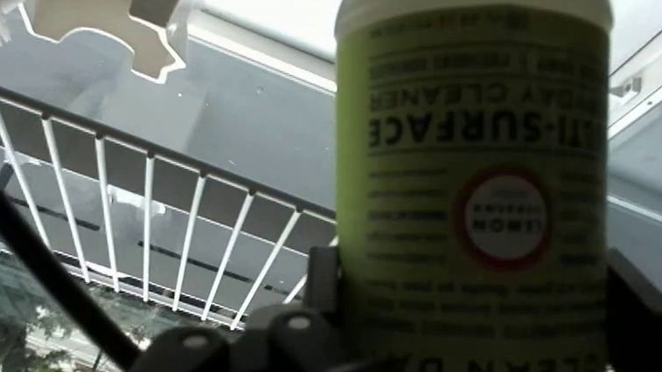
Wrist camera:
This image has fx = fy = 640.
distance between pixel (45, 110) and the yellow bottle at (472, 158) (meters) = 0.239
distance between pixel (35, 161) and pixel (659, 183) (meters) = 0.547
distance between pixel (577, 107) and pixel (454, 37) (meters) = 0.030
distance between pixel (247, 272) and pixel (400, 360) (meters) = 0.296
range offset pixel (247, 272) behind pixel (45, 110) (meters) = 0.113
